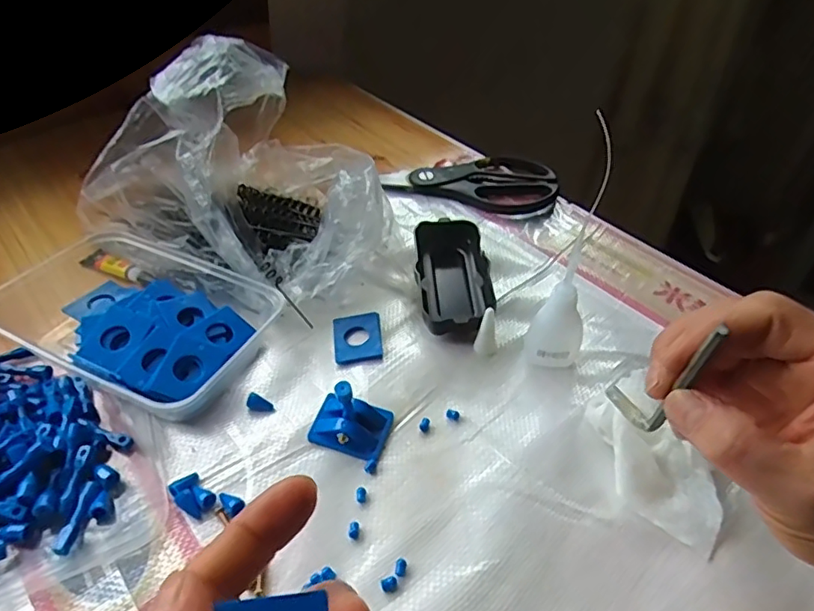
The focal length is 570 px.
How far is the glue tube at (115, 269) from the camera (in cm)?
44.1
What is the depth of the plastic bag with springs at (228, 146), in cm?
42.5
